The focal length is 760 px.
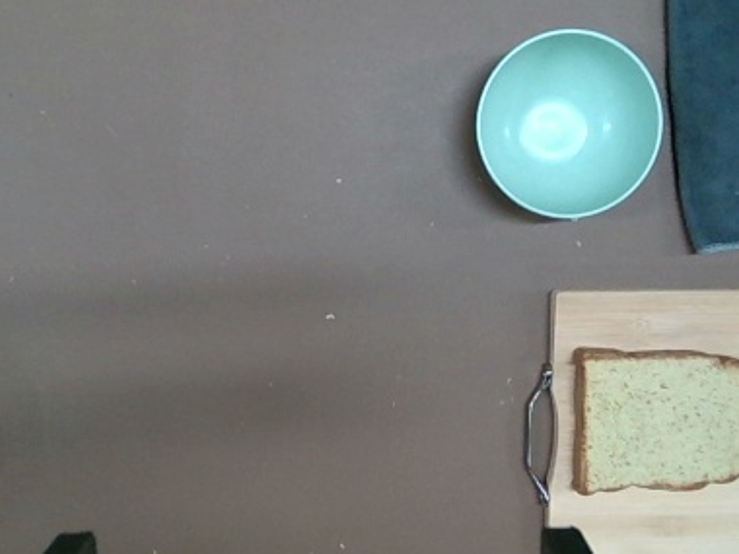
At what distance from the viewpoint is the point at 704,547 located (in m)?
0.616

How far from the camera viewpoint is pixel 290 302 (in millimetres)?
604

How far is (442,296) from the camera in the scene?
603mm

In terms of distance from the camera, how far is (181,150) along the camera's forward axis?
591 mm

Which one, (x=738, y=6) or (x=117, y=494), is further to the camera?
(x=117, y=494)

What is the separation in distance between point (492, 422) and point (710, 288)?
0.206m

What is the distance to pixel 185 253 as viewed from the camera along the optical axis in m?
0.600

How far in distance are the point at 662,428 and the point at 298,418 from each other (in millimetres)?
293

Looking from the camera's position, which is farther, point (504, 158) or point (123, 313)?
point (123, 313)

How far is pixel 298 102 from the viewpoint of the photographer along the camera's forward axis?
58.6 cm

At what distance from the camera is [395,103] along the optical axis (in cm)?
58.6

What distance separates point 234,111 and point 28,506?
369 mm

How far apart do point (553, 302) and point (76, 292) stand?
381mm

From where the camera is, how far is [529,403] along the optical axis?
0.610m

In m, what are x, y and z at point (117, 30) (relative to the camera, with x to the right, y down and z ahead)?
(-0.196, -0.192, 0.581)

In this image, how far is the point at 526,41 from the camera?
58.0 centimetres

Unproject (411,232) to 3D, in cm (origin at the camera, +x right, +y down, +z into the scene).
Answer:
(3.3, -3.6, 59.8)

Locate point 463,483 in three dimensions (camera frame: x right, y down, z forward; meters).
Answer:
(0.077, 0.169, 0.620)

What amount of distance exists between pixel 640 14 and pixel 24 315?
54.4 cm

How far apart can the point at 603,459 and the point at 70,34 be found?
538 millimetres

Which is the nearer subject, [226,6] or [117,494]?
[226,6]
